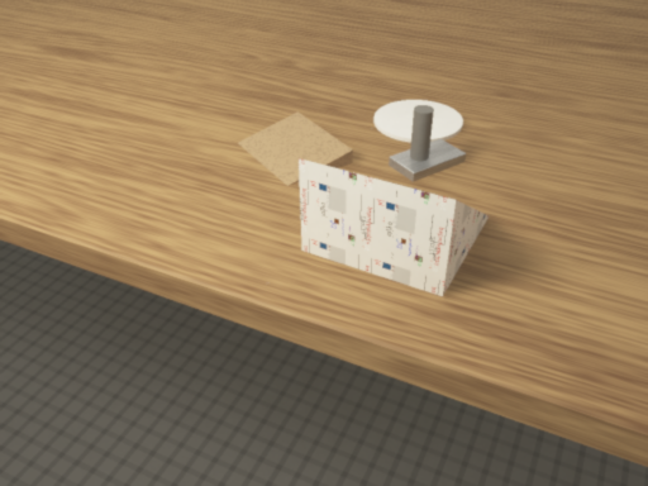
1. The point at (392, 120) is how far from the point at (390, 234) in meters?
approximately 0.251 m
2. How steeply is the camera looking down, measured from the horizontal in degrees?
approximately 37°
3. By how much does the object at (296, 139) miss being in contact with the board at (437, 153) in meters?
approximately 0.034 m
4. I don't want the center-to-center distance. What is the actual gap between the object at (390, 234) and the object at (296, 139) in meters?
approximately 0.034 m
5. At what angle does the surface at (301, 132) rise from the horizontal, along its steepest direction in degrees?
approximately 11°
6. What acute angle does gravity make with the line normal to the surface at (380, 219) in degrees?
approximately 90°
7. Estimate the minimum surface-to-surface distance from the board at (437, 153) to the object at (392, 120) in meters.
approximately 0.010 m
